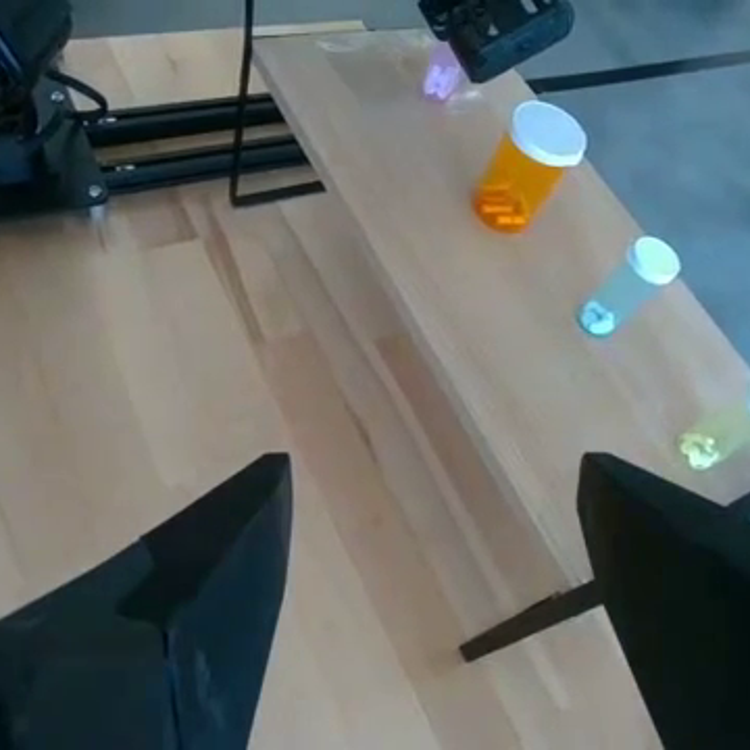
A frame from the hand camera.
[request] If a sideways scanning beam hits the cap located at [657, 263] after the orange bottle located at [544, 142], is it travelling toward the right or left?
[reply] right
[request] Loading items starting from the right side of the image, is the orange bottle located at [544, 142] loaded before or after the cap located at [657, 263]?
[reply] after
[request] If the camera swivels sideways, in which direction, right or left, is the yellowish bottle located at [740, 426] lost before it is ever centred?
[reply] left
[request] Left or right: which direction should I push the yellowish bottle located at [740, 426] to close its gap with the photo's centre line?
[reply] left
